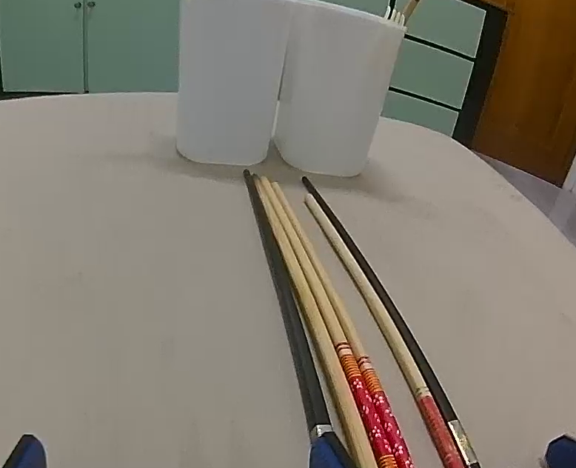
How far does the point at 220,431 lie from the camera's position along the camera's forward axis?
14.3 centimetres

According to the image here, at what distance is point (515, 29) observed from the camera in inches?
79.02

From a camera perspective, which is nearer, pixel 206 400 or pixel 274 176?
pixel 206 400

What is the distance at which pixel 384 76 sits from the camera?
300mm

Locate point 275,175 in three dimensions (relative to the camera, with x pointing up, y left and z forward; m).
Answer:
(0.041, 0.008, 0.317)

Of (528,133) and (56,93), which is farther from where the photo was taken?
(528,133)

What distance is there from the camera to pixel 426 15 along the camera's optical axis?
61.90 inches

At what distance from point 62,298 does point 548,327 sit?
0.895ft

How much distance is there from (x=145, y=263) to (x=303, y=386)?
97 millimetres

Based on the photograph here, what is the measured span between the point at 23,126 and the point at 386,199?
0.960ft

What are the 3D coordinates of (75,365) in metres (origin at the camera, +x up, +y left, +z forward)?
(-0.048, 0.078, 0.150)

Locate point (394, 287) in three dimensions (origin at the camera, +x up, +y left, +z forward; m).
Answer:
(-0.026, -0.057, 0.236)

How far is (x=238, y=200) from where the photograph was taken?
276mm

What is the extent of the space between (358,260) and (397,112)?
168.6 cm

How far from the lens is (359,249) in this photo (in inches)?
10.17

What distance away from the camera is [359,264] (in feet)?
0.803

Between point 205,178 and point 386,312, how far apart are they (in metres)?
0.147

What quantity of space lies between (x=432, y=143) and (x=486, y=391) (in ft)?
1.108

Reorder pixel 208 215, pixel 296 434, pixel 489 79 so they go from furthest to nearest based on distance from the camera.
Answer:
pixel 489 79, pixel 208 215, pixel 296 434

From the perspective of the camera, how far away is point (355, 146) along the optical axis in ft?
1.074

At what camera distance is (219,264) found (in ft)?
0.719

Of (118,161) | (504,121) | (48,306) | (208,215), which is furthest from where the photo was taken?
(504,121)

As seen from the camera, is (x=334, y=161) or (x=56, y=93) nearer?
(x=334, y=161)
